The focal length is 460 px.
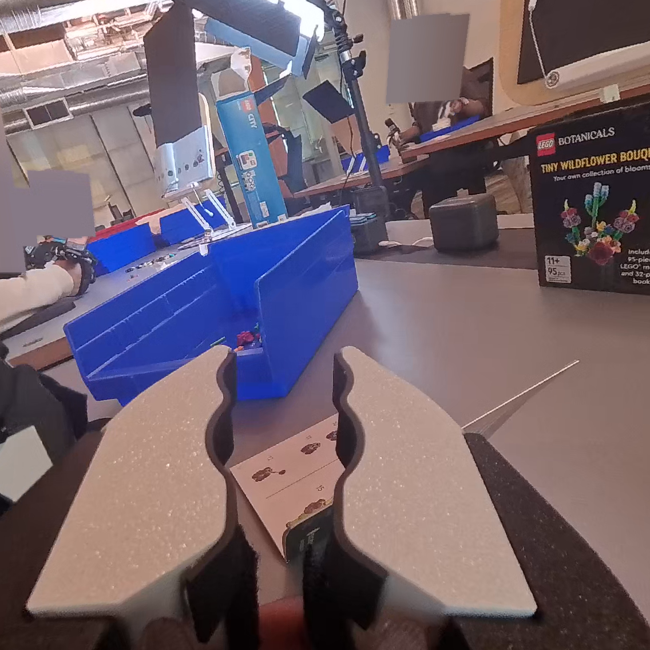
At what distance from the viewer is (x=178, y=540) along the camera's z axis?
66 millimetres

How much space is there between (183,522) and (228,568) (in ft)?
0.034

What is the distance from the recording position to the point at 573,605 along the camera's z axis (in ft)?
0.203

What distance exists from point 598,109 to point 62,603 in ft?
1.510

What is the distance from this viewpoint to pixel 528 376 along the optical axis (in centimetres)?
31.7

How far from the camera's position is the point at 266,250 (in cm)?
63.4

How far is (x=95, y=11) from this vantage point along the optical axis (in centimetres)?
427.4

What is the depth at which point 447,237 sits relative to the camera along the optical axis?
2.102ft

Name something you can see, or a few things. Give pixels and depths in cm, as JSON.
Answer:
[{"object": "blue plastic bin", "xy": [277, 284], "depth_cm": 36.7}]

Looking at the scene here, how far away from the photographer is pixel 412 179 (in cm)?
266.1

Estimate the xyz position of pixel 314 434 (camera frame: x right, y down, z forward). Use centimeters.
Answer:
(-0.9, 8.0, 31.5)

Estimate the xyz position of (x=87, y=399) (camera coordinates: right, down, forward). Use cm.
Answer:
(-28.5, 9.3, 52.3)

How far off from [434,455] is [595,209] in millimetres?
369

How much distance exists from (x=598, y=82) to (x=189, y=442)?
502 millimetres

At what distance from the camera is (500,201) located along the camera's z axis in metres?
3.129
